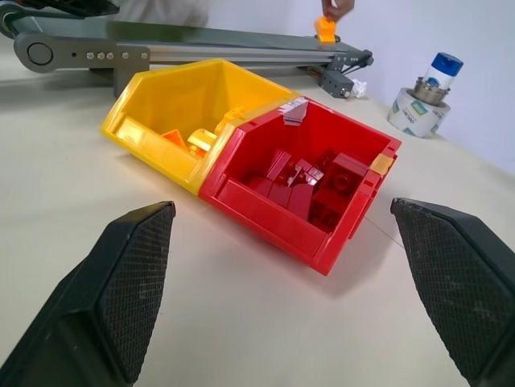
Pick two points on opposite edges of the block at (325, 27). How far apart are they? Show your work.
Physical size ≈ 5.1 cm
Opposite edges: (325, 17), (325, 43)
Apparent size = 43 - 17 = 26 px
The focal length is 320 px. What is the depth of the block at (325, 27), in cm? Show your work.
Depth = focal length × physical size / apparent size = 320 × 5.1 / 26 = 62.8 cm
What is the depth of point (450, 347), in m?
0.074
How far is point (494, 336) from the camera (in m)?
0.061
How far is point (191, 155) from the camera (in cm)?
26.1
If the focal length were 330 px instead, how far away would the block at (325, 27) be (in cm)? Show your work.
Depth = focal length × physical size / apparent size = 330 × 5.1 / 26 = 64.7 cm
